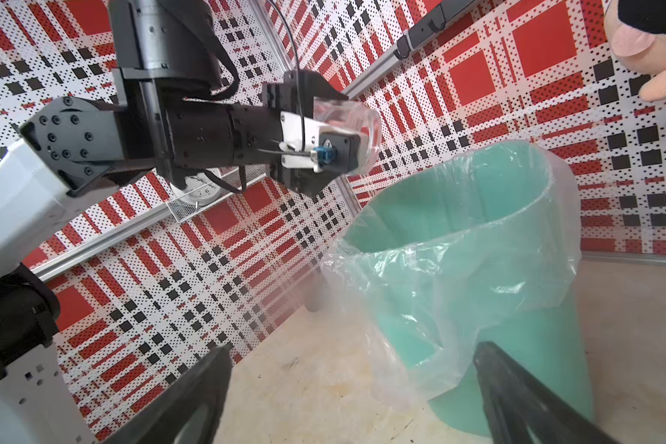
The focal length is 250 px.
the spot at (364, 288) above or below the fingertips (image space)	Above.
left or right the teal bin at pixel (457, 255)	Right.
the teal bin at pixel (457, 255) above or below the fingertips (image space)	Above.
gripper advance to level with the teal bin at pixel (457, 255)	9 cm.
